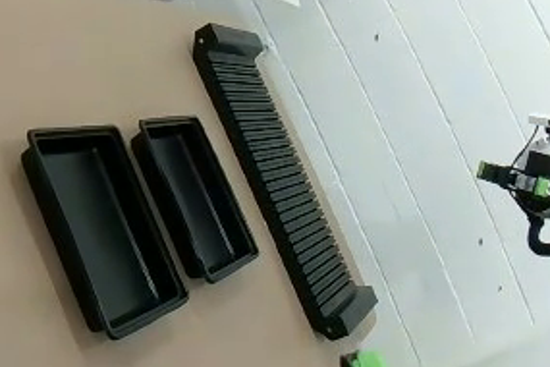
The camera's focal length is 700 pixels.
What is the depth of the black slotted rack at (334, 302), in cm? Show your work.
Physical size ≈ 46.9 cm
Edge pixels: (214, 26), (352, 330)
Size in the image = √((352 − 214)² + (330 − 26)²) = 334 px
Distance from the camera = focal length × physical size ÷ size in the image = 700 × 46.9 ÷ 334 = 98.3 cm
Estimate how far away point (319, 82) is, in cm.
207.9
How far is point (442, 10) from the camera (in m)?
1.874
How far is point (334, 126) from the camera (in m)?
2.068
